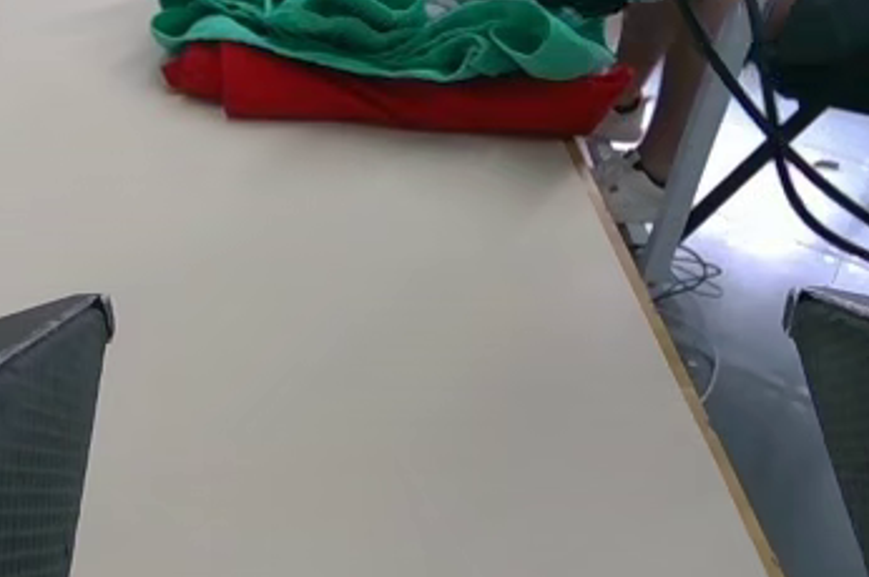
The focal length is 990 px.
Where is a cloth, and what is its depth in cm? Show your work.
Location: (237, 79)
Edge pixels: (166, 76), (612, 105)
Size in pixels = sqrt((612 - 166)^2 + (105 - 76)^2) = 447 px
Physical size ≈ 22.1 cm
Distance from the camera = focal length * physical size / size in pixels = 990 * 22.1 / 447 = 48.9 cm
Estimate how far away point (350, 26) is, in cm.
47.8
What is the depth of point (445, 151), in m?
0.463
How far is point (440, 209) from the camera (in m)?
0.418
